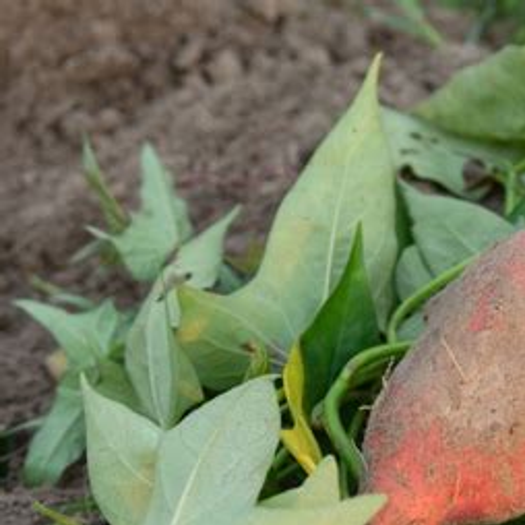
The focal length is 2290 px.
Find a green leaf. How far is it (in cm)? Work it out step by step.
Pixel: (306, 249)
Edge pixels: (207, 385), (377, 63)
Apparent span = √((377 - 207)² + (385 - 63)²) = 364 px
True span ≈ 13.5 cm
Distance from the camera = focal length × true span / apparent span = 2290 × 13.5 / 364 = 84.9 cm
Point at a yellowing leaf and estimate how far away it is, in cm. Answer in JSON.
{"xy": [232, 523], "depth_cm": 70.1}
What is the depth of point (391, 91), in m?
1.12
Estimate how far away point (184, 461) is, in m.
0.72
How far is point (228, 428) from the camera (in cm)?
72.7
